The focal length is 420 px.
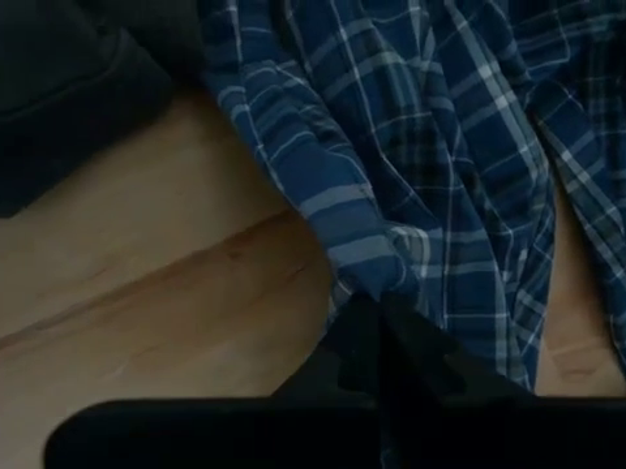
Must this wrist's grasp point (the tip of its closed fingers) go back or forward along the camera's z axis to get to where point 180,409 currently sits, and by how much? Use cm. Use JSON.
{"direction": "back", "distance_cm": 7.2}

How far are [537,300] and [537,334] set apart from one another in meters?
0.020

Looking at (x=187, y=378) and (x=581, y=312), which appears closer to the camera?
(x=187, y=378)

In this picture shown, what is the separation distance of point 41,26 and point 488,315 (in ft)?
0.700

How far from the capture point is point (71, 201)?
195mm

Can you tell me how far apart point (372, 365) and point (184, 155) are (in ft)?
0.559

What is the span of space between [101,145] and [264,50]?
0.081m

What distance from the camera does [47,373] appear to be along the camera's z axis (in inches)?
7.28

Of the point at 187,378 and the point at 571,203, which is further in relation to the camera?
the point at 571,203

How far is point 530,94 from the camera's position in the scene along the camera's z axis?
0.257m

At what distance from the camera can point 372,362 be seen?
6.8 cm

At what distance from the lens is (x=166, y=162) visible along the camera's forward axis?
208 mm

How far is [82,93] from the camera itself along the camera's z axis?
148 millimetres

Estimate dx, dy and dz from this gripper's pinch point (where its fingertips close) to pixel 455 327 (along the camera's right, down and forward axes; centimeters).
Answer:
(5.6, 2.8, 10.3)

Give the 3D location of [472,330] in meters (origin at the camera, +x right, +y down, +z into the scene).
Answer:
(0.082, 0.049, 0.210)

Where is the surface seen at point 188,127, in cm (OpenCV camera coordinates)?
(-6.1, -5.3, 21.2)

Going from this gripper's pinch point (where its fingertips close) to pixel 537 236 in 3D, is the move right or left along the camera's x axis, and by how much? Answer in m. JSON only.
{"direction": "right", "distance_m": 0.112}

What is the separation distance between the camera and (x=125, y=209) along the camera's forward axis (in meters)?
0.201

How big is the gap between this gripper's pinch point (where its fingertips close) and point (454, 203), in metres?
0.115

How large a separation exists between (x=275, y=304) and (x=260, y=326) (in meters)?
0.013

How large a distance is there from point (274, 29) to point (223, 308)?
133 mm

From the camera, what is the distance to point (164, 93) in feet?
0.609

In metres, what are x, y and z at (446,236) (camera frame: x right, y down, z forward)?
(0.067, 0.001, 0.208)

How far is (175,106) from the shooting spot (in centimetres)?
21.1
